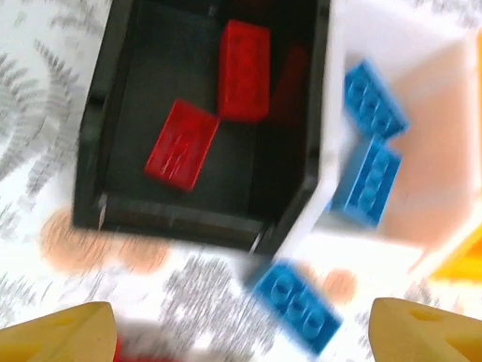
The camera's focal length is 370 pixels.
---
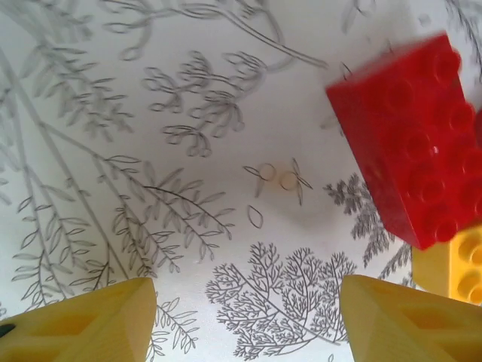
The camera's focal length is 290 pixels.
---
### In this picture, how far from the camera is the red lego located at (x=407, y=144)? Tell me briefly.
The depth is 3.4 inches.

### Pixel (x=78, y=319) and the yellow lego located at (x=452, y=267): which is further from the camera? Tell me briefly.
The yellow lego located at (x=452, y=267) is further away.

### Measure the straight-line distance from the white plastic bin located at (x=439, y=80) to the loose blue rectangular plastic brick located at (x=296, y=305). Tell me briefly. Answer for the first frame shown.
I get 7.7 inches.

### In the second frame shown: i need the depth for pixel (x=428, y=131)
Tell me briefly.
3.5 inches, roughly.

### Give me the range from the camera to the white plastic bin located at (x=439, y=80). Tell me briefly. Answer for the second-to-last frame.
About 10.6 inches from the camera.

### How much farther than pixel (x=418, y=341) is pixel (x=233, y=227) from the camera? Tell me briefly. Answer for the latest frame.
By about 1.9 inches.

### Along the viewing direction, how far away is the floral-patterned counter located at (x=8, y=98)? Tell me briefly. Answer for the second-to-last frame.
8.7 inches or so.

